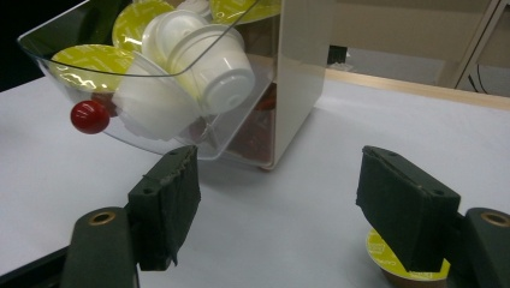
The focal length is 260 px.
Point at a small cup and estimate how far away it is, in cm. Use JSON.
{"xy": [217, 81], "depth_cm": 14.0}
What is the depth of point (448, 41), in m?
1.290
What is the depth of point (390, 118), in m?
0.329
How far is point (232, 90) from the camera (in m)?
0.146
